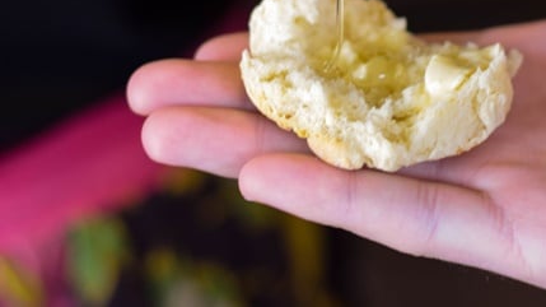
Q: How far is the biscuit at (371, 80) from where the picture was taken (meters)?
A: Depth: 0.386 m.
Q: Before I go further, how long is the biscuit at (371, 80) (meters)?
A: Approximately 0.060 m.
